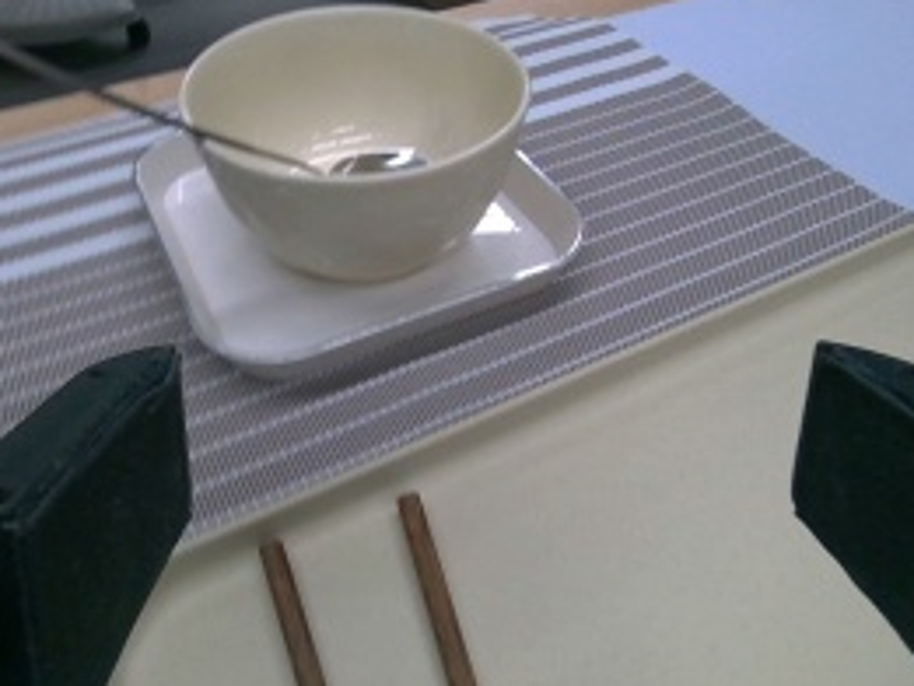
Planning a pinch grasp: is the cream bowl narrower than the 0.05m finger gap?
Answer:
nope
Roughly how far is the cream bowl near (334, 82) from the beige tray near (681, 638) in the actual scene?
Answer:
0.239m
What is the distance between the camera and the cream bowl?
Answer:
0.311m
